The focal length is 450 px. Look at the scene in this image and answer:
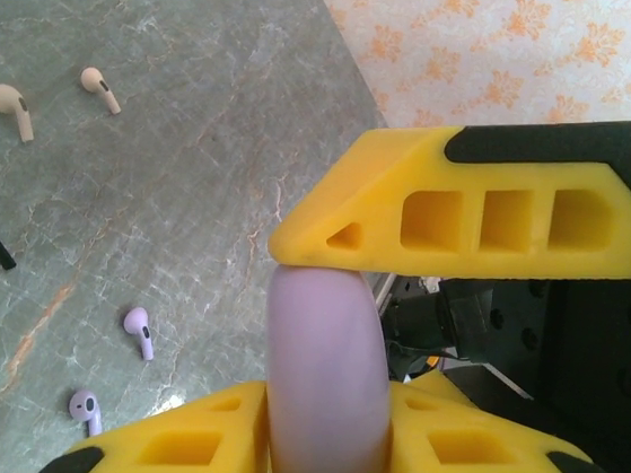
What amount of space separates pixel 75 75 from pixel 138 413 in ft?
0.73

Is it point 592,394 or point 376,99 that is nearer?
point 592,394

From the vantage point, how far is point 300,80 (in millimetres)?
517

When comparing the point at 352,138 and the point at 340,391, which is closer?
the point at 340,391

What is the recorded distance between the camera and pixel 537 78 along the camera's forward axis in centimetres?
61.1

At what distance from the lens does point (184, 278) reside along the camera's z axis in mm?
316

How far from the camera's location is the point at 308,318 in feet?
0.23

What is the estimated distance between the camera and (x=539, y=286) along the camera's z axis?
0.12 metres

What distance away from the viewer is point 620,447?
10.1 cm

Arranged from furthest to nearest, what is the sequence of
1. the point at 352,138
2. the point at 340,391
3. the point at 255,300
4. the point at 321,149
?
the point at 352,138 > the point at 321,149 > the point at 255,300 > the point at 340,391

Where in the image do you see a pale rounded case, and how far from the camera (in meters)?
[327,400], 0.066 meters

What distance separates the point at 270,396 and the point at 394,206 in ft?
0.12

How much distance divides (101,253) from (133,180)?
0.196 ft

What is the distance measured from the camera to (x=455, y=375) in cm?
13.7

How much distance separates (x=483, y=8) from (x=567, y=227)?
2.072 feet

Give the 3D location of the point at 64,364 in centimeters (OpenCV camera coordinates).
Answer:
(-13.7, 7.0, 24.1)

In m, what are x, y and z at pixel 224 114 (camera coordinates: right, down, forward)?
(-0.082, -0.109, 0.398)

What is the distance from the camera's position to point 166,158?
1.095 ft
